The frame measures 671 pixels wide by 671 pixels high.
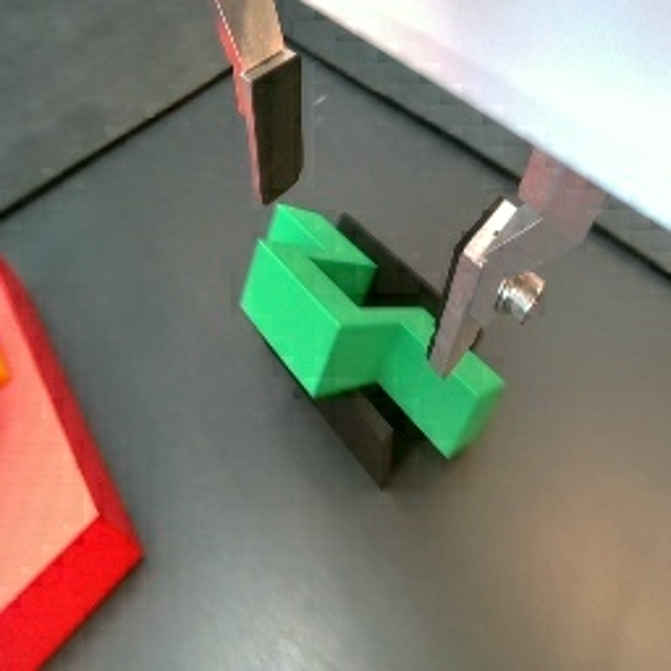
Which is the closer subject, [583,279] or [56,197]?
[583,279]

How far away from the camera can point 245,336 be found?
0.995 ft

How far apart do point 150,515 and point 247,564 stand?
0.217 ft

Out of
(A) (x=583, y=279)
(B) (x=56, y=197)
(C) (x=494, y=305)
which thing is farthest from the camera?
(B) (x=56, y=197)

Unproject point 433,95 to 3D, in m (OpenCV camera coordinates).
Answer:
(0.103, -0.176, 0.395)

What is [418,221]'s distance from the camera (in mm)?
345

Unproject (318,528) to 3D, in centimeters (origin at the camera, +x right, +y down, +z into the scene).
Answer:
(-0.5, 8.2, 23.5)

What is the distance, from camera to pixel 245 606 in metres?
0.22

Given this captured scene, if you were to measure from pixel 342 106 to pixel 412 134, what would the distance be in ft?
0.28

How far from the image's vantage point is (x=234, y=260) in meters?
0.34

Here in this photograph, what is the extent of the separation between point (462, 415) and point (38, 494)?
0.693 ft

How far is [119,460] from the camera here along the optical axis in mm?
265

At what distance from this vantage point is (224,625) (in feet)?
0.71

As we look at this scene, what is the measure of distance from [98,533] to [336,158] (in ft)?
1.00

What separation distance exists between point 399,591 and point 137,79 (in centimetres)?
45.2

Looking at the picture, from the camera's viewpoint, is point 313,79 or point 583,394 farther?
point 313,79

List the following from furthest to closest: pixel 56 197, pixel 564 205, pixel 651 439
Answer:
pixel 56 197
pixel 651 439
pixel 564 205

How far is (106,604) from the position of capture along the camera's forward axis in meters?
0.22

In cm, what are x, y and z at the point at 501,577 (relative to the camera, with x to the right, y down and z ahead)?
(9.2, 9.5, 21.4)

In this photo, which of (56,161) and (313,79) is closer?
(56,161)

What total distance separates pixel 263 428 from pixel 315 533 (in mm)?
63

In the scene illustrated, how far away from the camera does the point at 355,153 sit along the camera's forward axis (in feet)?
1.30

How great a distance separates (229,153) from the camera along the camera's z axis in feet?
1.36
